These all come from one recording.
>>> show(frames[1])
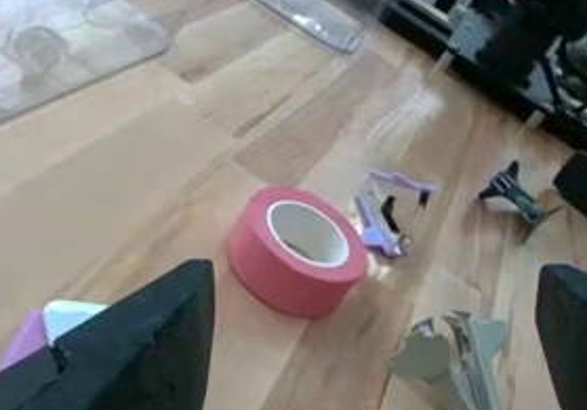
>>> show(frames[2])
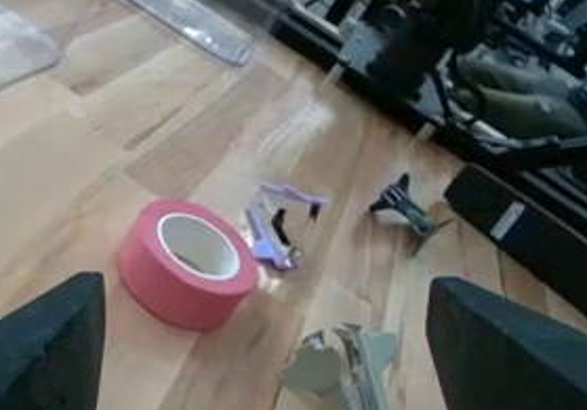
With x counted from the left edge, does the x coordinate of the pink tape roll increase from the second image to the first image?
yes
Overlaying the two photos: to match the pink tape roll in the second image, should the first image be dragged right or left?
left
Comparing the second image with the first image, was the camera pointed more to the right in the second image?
yes
